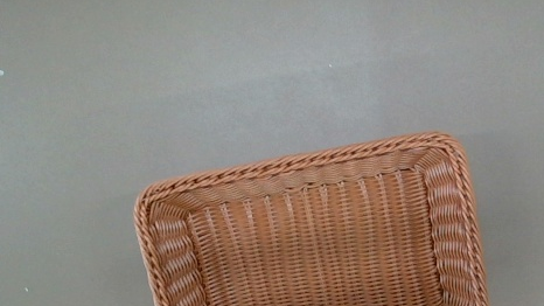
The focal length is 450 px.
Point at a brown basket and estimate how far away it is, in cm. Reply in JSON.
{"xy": [328, 264], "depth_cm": 49.6}
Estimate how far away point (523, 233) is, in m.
0.505
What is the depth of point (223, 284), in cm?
49.7
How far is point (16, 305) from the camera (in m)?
0.502
